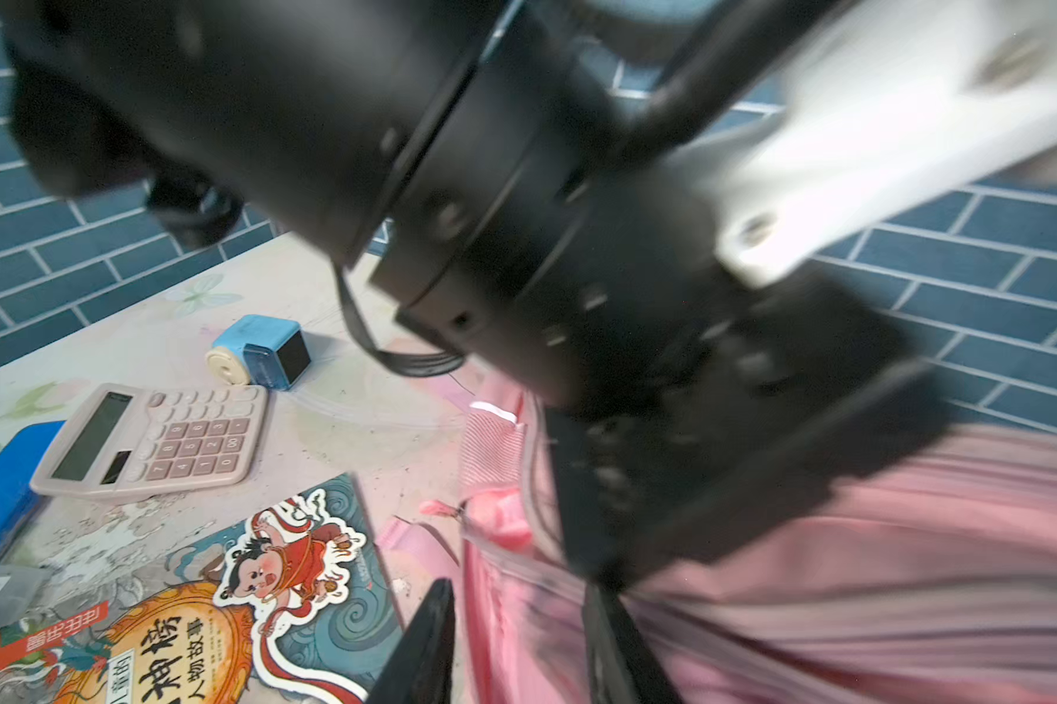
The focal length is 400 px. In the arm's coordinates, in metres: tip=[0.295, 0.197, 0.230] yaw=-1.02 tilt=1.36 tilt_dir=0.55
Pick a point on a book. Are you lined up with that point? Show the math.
Book: at (259, 617)
Going straight down, the gripper lands: below the picture
Gap right in the picture ≈ -0.183 m
Gap up in the picture ≈ 0.073 m
Picture right, in the arm's axes = (cos(yaw), sin(yaw)) = (cos(-1.02), sin(-1.02)) = (0.523, -0.852)
Picture up, in the arm's axes = (-sin(yaw), cos(yaw)) = (0.852, 0.523)
Move = gap right · picture right + gap up · picture up = -0.183 · (0.523, -0.852) + 0.073 · (0.852, 0.523) = (-0.034, 0.194) m
Goal = tip + move = (0.295, 0.197) + (-0.034, 0.194) = (0.261, 0.391) m
Distance to move = √((-0.034)² + 0.194²) = 0.197 m
Lined up (within 0.02 m)? 0.197 ≥ 0.02, so no
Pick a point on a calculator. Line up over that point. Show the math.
Calculator: at (141, 443)
Going straight down, the gripper lands: below the picture
Gap right in the picture ≈ -0.347 m
Gap up in the picture ≈ 0.200 m
Picture right, in the arm's axes = (cos(yaw), sin(yaw)) = (cos(-1.02), sin(-1.02)) = (0.523, -0.852)
Picture up, in the arm's axes = (-sin(yaw), cos(yaw)) = (0.852, 0.523)
Move = gap right · picture right + gap up · picture up = -0.347 · (0.523, -0.852) + 0.200 · (0.852, 0.523) = (-0.011, 0.400) m
Goal = tip + move = (0.295, 0.197) + (-0.011, 0.400) = (0.284, 0.597) m
Distance to move = √((-0.011)² + 0.400²) = 0.400 m
Lined up before the move (within 0.02 m)? 0.400 ≥ 0.02, so no
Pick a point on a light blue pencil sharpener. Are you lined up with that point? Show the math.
Light blue pencil sharpener: at (259, 353)
Going straight down, the gripper lands: below the picture
Gap right in the picture ≈ -0.272 m
Gap up in the picture ≈ 0.294 m
Picture right, in the arm's axes = (cos(yaw), sin(yaw)) = (cos(-1.02), sin(-1.02)) = (0.523, -0.852)
Picture up, in the arm's axes = (-sin(yaw), cos(yaw)) = (0.852, 0.523)
Move = gap right · picture right + gap up · picture up = -0.272 · (0.523, -0.852) + 0.294 · (0.852, 0.523) = (0.108, 0.386) m
Goal = tip + move = (0.295, 0.197) + (0.108, 0.386) = (0.403, 0.583) m
Distance to move = √(0.108² + 0.386²) = 0.401 m
Lined up (within 0.02 m)? 0.401 ≥ 0.02, so no
